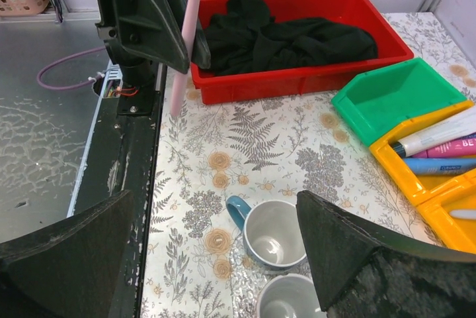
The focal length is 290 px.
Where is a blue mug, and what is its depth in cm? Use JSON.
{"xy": [266, 222], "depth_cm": 39.3}
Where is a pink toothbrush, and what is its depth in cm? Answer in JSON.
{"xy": [191, 13], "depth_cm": 19.5}
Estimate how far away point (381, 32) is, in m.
0.618
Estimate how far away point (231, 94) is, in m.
0.572
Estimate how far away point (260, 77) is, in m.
0.532
